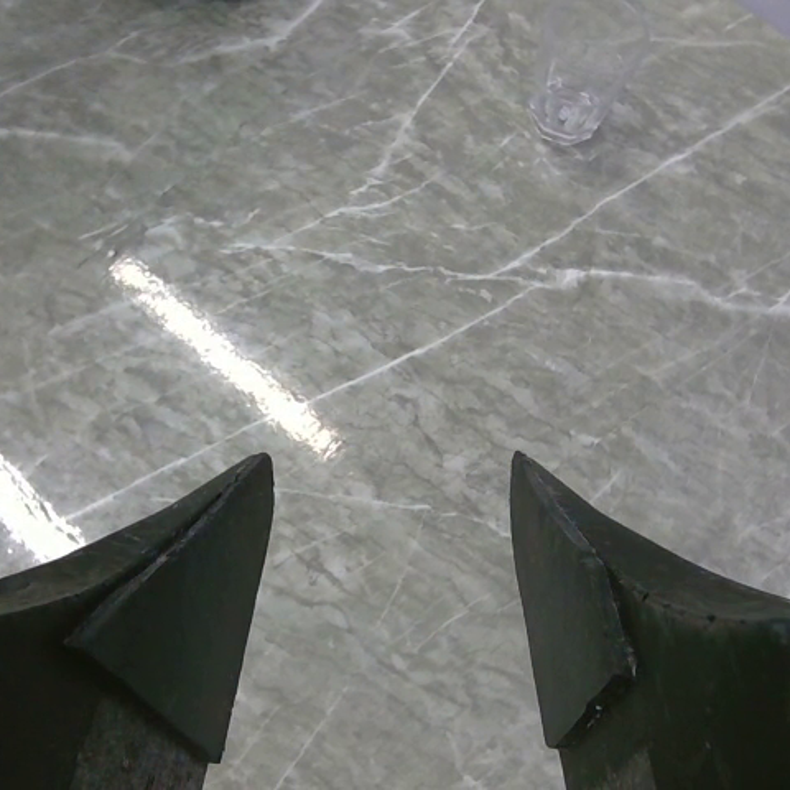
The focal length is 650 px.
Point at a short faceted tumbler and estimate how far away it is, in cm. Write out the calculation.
Pixel: (593, 40)
Opposite edges: (539, 63), (629, 76)
Span in pixels = √((629 - 539)² + (76 - 63)²) = 91 px
Physical span ≈ 6.4 cm
Depth = focal length × physical span / span in pixels = 650 × 6.4 / 91 = 45.7 cm
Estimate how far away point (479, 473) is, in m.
0.365
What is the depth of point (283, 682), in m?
0.328
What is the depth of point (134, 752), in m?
0.079
